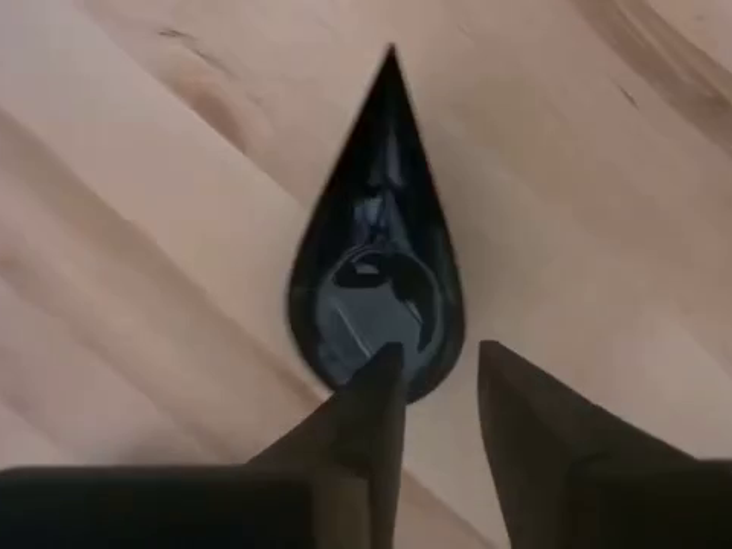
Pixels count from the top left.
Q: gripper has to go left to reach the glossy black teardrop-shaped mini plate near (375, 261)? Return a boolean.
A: true
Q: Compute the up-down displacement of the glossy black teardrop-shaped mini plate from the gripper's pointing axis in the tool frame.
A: 1.4 centimetres up
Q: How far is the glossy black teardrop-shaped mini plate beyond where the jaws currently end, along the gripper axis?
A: roughly 2.7 centimetres
